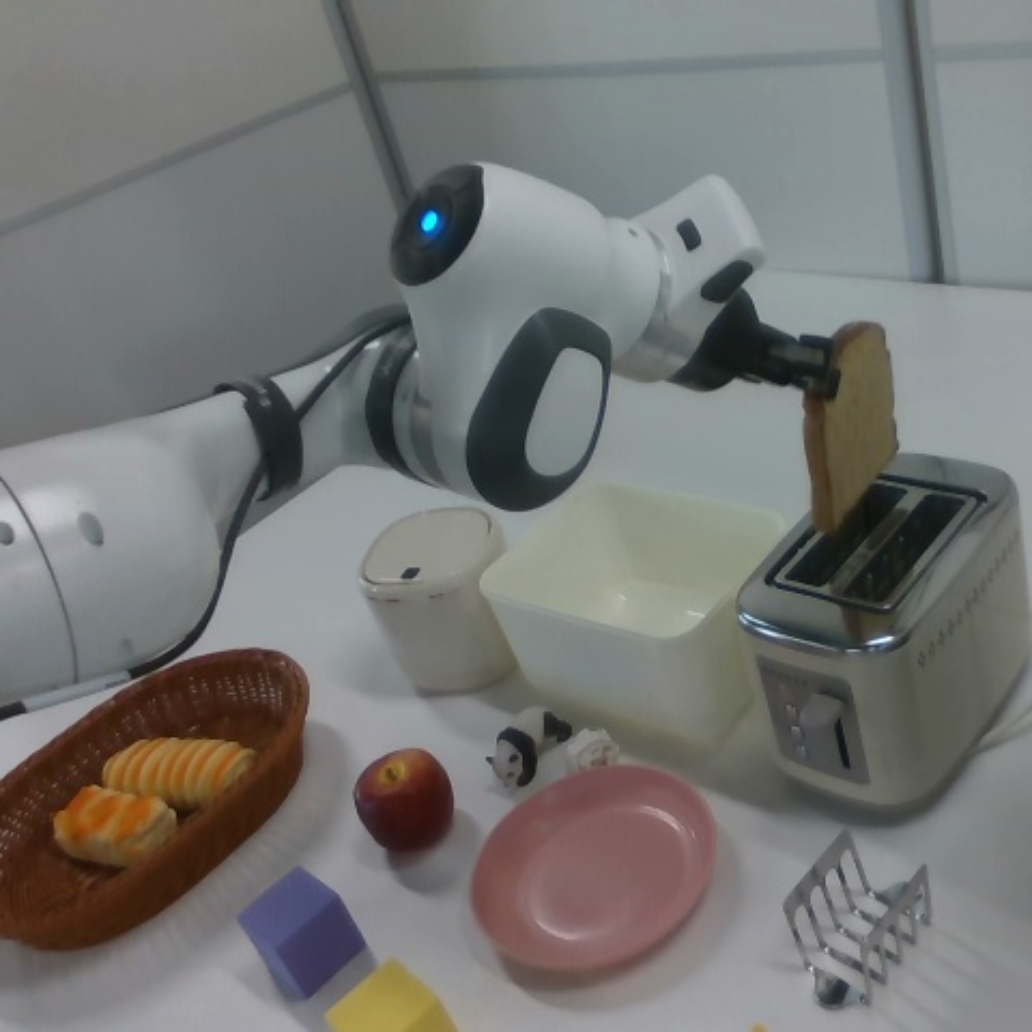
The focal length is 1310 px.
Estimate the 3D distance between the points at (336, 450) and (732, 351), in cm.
24.5
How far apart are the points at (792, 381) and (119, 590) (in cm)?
47.8
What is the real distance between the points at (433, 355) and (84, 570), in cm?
21.8
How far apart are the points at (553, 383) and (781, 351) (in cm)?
20.6
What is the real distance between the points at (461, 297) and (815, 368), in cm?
26.1
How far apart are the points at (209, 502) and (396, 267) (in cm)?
16.7
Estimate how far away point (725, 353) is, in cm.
80.5
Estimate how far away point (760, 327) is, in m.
0.822
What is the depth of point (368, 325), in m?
0.761
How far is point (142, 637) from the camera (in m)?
0.552
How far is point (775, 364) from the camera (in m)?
0.836
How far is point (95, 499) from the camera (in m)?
0.536
